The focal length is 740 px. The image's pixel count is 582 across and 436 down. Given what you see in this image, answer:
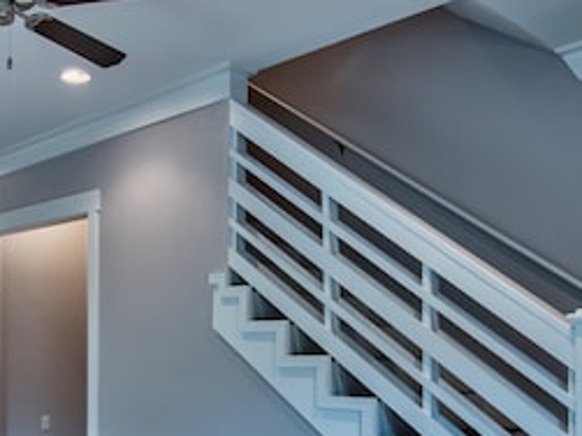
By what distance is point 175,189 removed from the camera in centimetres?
433

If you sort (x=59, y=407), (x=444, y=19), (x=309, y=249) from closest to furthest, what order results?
(x=309, y=249)
(x=444, y=19)
(x=59, y=407)

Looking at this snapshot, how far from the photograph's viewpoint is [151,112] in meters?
4.49

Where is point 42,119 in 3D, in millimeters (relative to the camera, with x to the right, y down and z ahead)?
(-1636, -652, 4803)

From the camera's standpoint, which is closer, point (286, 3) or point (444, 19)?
point (286, 3)

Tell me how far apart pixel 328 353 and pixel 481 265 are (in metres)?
0.86

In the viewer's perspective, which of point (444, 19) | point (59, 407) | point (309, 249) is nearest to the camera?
point (309, 249)

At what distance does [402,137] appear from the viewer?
4680 mm

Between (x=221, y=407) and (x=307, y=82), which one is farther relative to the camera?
(x=307, y=82)

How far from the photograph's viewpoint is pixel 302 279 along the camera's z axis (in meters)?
3.77

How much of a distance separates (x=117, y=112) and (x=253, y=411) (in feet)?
6.83

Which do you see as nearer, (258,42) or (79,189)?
(258,42)

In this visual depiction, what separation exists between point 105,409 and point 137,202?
1.33 meters

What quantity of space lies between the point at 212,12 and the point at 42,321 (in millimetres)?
3575

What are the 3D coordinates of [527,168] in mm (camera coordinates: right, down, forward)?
(1178, -227, 4220)

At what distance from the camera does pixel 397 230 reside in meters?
3.47

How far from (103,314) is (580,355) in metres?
2.83

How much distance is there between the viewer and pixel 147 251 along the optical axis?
4.43 meters

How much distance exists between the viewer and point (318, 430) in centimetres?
352

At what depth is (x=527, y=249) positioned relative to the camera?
13.5 feet

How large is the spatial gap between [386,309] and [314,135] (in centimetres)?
193

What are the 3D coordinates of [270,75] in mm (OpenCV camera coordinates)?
(-175, -939, 5255)

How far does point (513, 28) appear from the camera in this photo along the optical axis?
400cm
